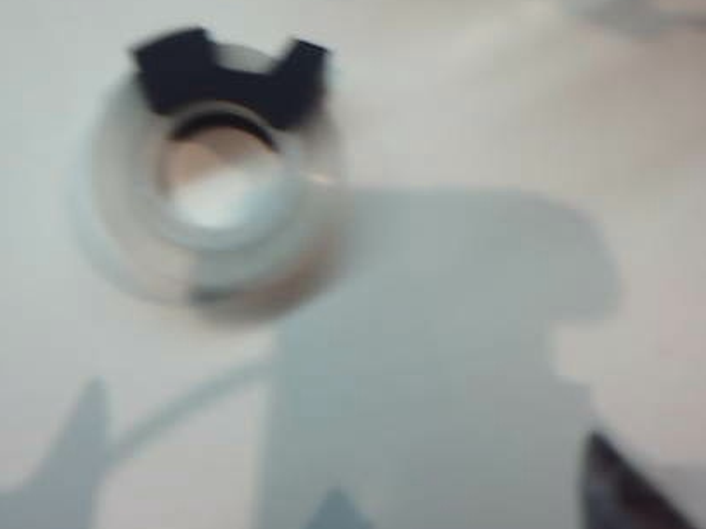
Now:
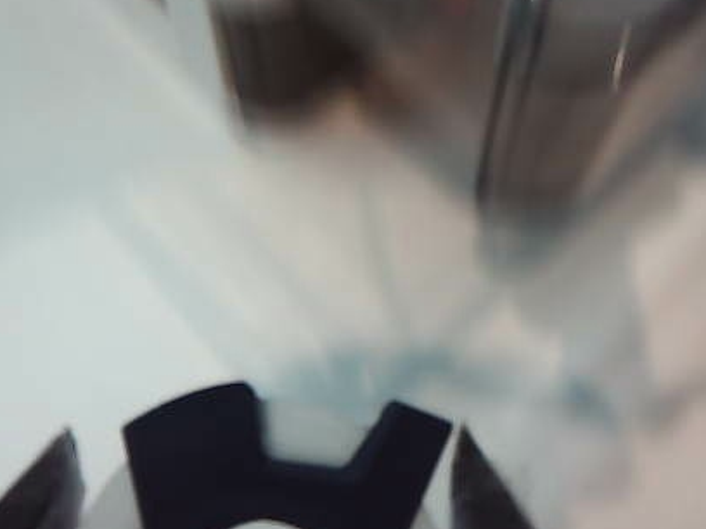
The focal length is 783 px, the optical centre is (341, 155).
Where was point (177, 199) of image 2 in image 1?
out of view
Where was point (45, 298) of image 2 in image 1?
out of view
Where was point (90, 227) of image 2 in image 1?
out of view
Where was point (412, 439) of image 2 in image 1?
on the gripper
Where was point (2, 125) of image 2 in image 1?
out of view
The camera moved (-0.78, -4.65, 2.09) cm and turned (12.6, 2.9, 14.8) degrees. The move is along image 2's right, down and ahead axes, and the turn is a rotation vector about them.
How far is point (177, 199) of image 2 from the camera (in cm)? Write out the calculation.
Match in image 1: out of view, so can't triangulate
Depth by eye: about 19.9 cm
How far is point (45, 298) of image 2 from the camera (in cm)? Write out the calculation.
Match in image 1: out of view, so can't triangulate
Depth by eye: about 18.6 cm
